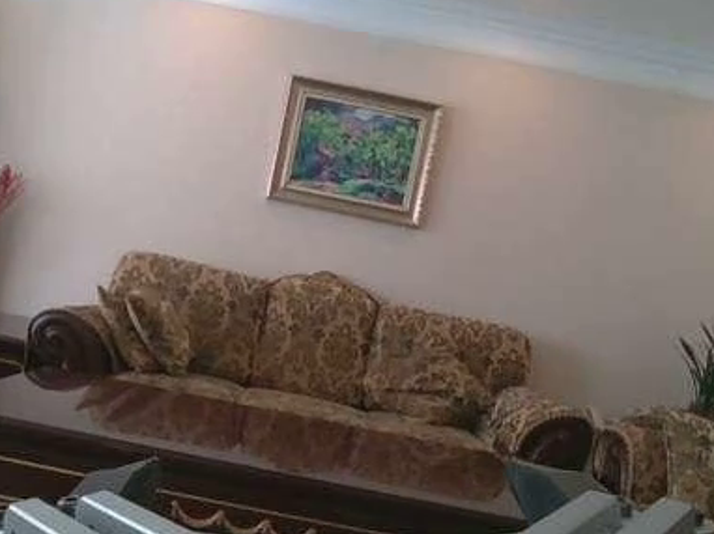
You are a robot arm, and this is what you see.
> Out of the spot at 150,84 and the glossy desk at 273,441, which one is the farther away?
the spot at 150,84
> Out of the spot at 662,432 and the spot at 518,236, which one is the farther away?
the spot at 518,236
> Out of the spot at 206,447 and the spot at 242,167, which one is the farther away?
the spot at 242,167
> What's the camera's distance to the spot at 655,355 (m)?
3.86 m
> depth of the spot at 294,327
Measure in m.
3.46 m
> How much is the distance from the glossy desk at 273,441 to the spot at 206,447 (m)?
0.28 m
